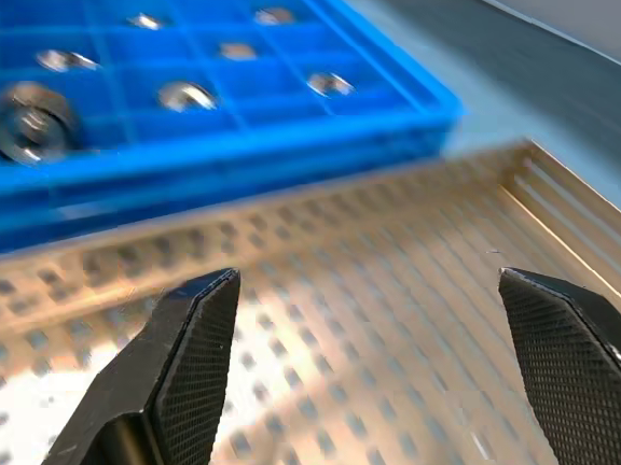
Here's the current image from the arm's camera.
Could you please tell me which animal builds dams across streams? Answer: Beavers build dams across streams, using branches and mud.
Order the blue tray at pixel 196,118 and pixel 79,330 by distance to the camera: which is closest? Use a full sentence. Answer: Looking at the blue tray at pixel 196,118 and pixel 79,330, what sits nearer the lens is pixel 79,330.
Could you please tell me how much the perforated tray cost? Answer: I'm sorry, but I can't tell its price from a photo.
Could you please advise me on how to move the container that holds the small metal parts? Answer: Please keep it level and move it slowly, so that the small parts stay in their compartments.
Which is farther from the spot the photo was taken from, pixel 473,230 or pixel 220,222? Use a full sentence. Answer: Between pixel 473,230 and pixel 220,222, the one lying at greater depth is pixel 473,230.
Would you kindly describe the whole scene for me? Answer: Two dark, ridged gripper fingers reach in from the bottom of the view, over a metallic-looking tray with rows of small holes. Behind it is a bright blue compartmented tray holding several small, shiny metal parts. The background is blurry, with a blue-grey surface.
